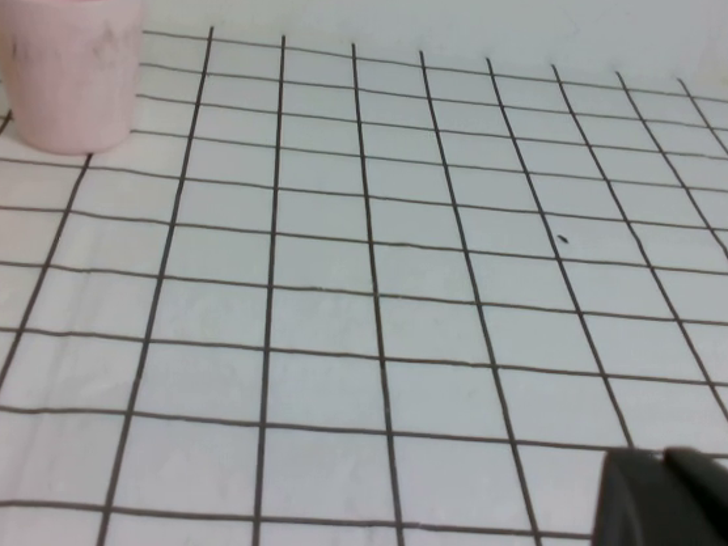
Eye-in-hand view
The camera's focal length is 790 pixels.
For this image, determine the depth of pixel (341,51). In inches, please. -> about 22.1 inches
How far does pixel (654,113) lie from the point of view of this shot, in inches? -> about 22.6 inches
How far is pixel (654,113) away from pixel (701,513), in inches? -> about 20.7 inches
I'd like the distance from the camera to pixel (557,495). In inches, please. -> about 12.5 inches
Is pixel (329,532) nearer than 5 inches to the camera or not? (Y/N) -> N
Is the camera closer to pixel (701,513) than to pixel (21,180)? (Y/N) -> Y
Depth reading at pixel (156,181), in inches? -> about 16.5 inches
